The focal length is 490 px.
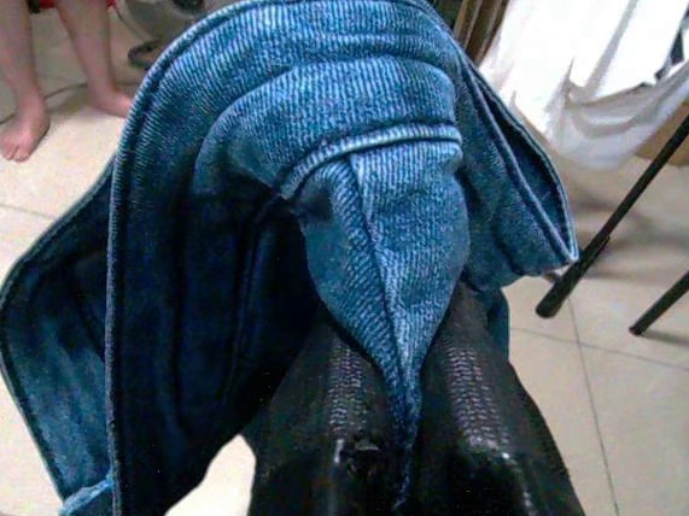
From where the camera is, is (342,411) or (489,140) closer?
(342,411)

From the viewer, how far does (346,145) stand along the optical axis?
68 mm

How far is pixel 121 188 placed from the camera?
0.268ft

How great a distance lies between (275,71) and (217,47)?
0.010m

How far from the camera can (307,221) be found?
73 millimetres

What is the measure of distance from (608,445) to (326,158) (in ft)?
3.367

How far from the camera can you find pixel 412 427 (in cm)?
6.3

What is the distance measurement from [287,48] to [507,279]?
76mm

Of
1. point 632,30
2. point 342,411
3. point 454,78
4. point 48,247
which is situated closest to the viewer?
point 342,411

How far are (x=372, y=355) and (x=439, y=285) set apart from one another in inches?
0.53

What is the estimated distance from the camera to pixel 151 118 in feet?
0.256

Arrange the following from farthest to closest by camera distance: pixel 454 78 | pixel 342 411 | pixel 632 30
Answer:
1. pixel 632 30
2. pixel 454 78
3. pixel 342 411

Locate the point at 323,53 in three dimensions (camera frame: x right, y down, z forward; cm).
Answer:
(-0.3, -3.1, 7.2)

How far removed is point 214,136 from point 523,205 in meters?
0.066

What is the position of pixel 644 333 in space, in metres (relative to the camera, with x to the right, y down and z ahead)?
(0.666, 0.167, 1.069)

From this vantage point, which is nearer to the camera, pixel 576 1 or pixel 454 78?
pixel 454 78

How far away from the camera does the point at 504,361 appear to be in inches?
2.59

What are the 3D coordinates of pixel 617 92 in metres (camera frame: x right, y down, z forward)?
(0.483, -0.294, 0.842)

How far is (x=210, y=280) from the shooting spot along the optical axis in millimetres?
108

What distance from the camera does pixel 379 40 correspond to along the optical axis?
72 millimetres

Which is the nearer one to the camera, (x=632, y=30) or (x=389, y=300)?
(x=389, y=300)

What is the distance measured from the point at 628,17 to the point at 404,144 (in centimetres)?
95.0

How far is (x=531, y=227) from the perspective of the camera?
106mm
